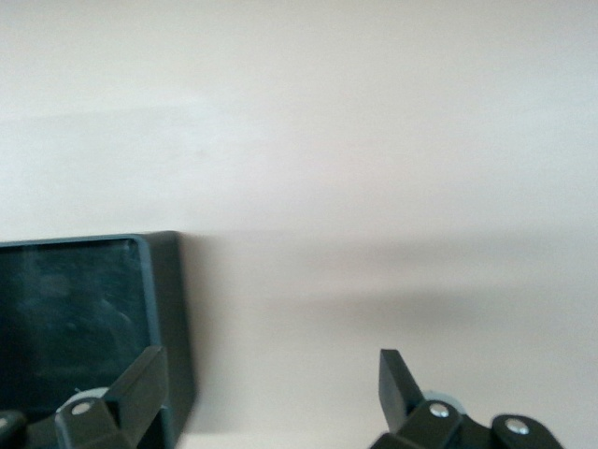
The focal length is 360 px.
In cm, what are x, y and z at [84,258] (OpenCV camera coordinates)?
(-24.0, 3.6, 39.7)

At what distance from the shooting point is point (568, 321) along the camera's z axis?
402mm

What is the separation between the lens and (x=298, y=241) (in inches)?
16.25

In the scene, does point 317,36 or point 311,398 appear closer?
point 317,36

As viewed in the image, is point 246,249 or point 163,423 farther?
point 246,249

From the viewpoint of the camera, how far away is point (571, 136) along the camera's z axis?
1.254ft

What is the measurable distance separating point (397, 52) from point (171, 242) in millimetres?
321

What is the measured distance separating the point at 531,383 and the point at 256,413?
0.32 meters

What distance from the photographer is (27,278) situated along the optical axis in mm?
407

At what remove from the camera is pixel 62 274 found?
403mm

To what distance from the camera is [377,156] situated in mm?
398

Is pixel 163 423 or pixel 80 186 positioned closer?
pixel 163 423

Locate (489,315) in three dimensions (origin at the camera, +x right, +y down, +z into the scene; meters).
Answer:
(0.213, 0.102, 0.408)

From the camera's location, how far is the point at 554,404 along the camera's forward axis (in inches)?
16.27

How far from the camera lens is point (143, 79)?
40.7 centimetres

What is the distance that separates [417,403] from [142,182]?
39.2 cm

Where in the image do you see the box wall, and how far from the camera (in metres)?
[163, 310], 0.352 metres

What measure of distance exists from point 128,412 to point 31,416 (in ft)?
1.47
